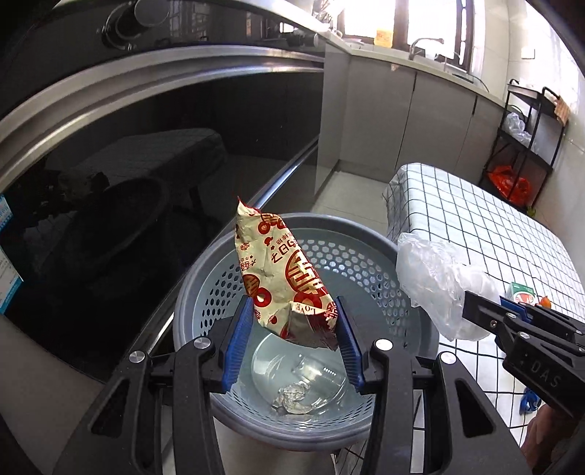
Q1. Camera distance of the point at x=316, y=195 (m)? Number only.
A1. 1.078

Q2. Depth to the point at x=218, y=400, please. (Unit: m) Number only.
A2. 0.134

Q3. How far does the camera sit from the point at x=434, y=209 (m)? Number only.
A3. 0.361

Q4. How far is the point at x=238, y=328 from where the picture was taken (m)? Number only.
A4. 0.090

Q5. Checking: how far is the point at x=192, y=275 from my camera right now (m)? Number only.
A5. 0.214

